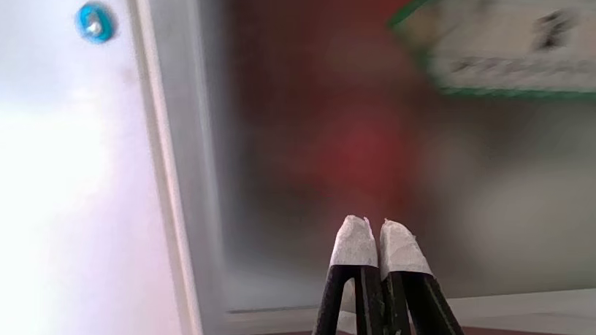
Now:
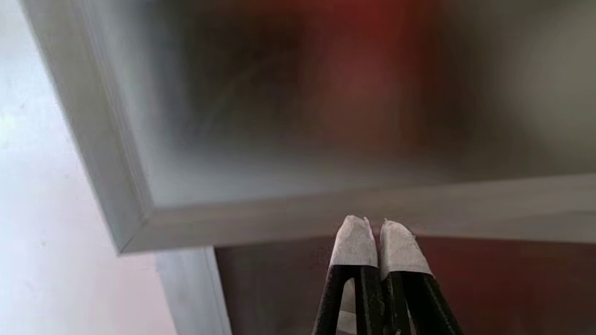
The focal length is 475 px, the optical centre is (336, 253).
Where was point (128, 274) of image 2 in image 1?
[155, 323]
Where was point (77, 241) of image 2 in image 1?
[116, 295]
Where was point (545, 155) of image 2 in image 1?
[476, 287]
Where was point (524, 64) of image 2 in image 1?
[461, 241]
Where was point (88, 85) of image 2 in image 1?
[206, 251]
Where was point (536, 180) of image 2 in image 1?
[471, 300]
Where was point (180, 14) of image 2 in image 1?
[265, 218]
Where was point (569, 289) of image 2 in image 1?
out of view
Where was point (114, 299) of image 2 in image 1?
out of view
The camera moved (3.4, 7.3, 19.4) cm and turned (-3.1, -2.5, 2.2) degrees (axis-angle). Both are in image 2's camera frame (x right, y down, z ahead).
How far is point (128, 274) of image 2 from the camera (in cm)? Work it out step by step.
In image 1: (155, 323)
Lens distortion: small
Corrected for the turn = (155, 323) rotated by (3.1, 2.5, -2.2) degrees = (182, 302)
Parallax in x = 182 - 128 = 54 px
Pixels from centre = 182 - 336 = -154 px
Depth = (focal length · move right - pixels from centre · move ahead) / parallax = (475 · 3.4 - (-154) · 19.4) / 54 = (1615 - (-2987.6)) / 54 = 4602.6 / 54 = 85.2 cm
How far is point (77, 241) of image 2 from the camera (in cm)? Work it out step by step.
In image 1: (116, 295)
Lens distortion: small
Corrected for the turn = (116, 295) rotated by (3.1, 2.5, -2.2) degrees = (143, 276)
Parallax in x = 143 - 77 = 66 px
Pixels from centre = 143 - 336 = -193 px
Depth = (focal length · move right - pixels from centre · move ahead) / parallax = (475 · 3.4 - (-193) · 19.4) / 66 = (1615 - (-3744.2)) / 66 = 5359.2 / 66 = 81.2 cm
